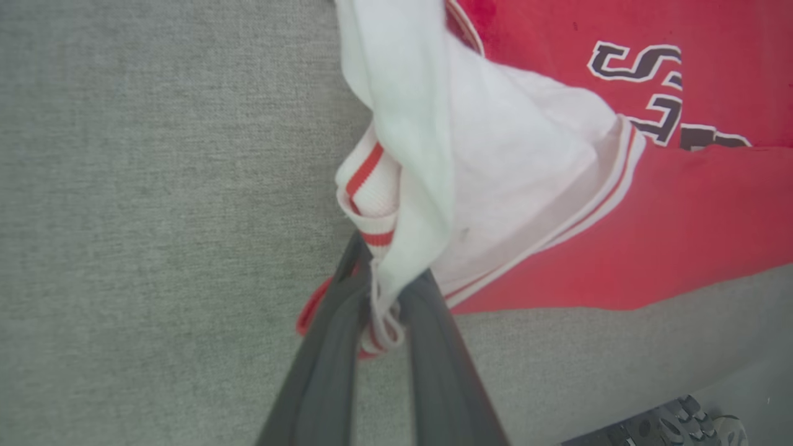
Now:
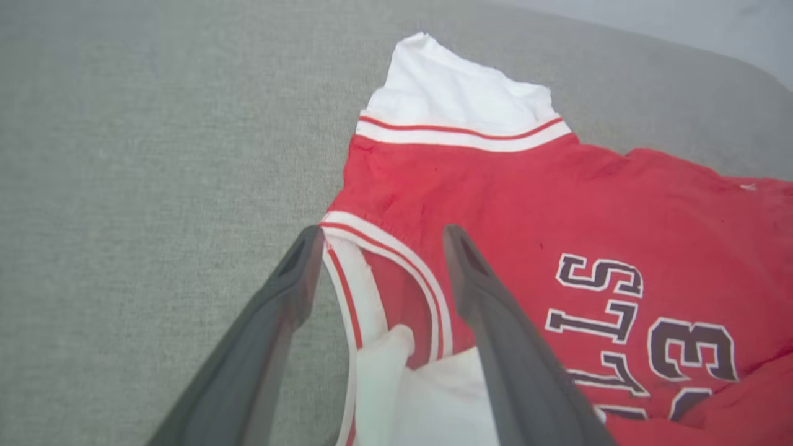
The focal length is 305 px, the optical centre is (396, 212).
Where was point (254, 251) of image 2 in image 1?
[197, 168]
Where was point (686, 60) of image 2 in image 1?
out of view
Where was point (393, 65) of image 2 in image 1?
out of view
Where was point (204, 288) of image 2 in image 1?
[133, 225]
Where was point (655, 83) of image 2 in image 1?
out of view
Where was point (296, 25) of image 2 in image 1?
out of view
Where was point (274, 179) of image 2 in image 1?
[209, 53]
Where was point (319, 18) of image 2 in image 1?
out of view
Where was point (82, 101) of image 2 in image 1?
out of view
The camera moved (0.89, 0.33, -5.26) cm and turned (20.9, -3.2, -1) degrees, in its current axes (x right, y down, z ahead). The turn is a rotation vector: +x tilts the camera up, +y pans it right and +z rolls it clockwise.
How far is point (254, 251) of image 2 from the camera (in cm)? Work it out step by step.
Same point in image 1: (197, 168)
Lens distortion: small
With the camera's turn undone = (197, 168) rotated by (-20.9, 3.2, 1) degrees = (218, 277)
Parallax in x = 218 - 254 = -36 px
Pixels from centre = 218 - 396 = -178 px
Depth = (focal length * move right - pixels from centre * move ahead) / parallax = (305 * 0.89 - (-178) * (-5.26)) / (-36) = (271.45 - 936.28) / (-36) = -664.83 / (-36) = 18.5 cm
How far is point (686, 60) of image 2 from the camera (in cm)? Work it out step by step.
Same point in image 1: out of view, so can't triangulate
Depth: about 37.2 cm
